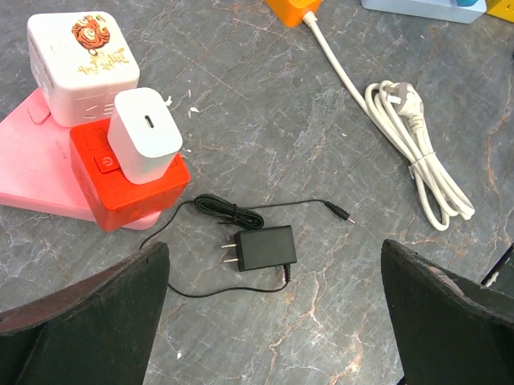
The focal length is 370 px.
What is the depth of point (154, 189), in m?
0.237
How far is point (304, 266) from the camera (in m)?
0.350
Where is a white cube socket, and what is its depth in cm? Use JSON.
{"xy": [84, 67], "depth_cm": 23.8}
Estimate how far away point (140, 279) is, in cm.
11.6
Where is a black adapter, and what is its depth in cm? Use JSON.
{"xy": [263, 245], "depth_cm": 31.6}
